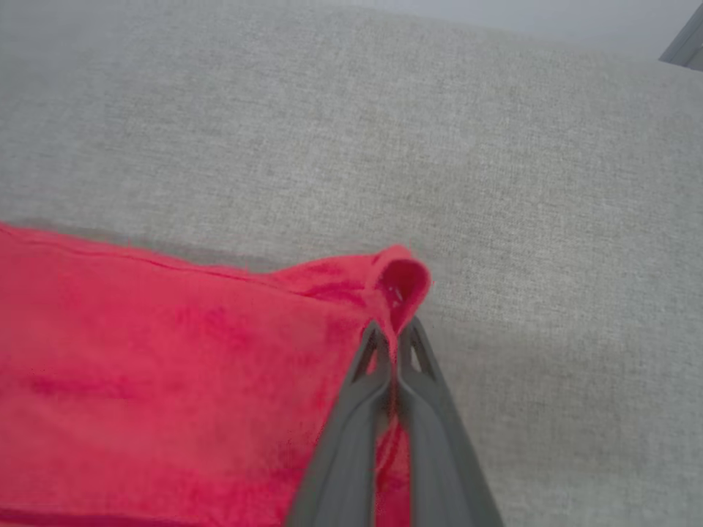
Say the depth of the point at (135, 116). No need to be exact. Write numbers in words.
nineteen centimetres

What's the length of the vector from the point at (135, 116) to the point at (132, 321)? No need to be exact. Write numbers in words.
eleven centimetres

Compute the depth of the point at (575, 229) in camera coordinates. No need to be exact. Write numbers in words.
sixteen centimetres

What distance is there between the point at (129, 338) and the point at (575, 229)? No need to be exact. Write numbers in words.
twenty centimetres

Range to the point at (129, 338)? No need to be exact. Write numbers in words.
fourteen centimetres

